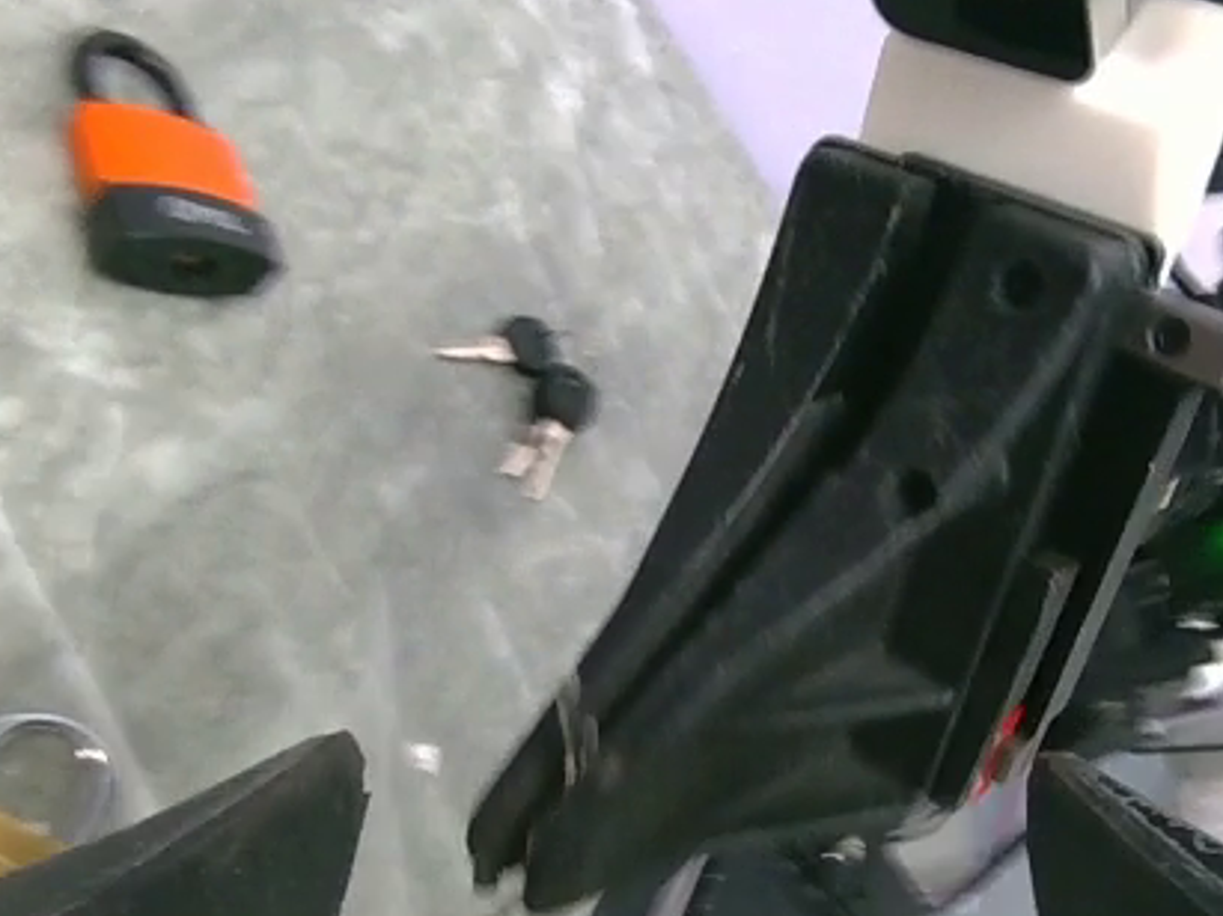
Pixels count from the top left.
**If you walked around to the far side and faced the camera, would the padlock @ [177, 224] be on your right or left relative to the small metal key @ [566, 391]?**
right

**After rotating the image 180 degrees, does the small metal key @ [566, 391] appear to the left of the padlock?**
yes

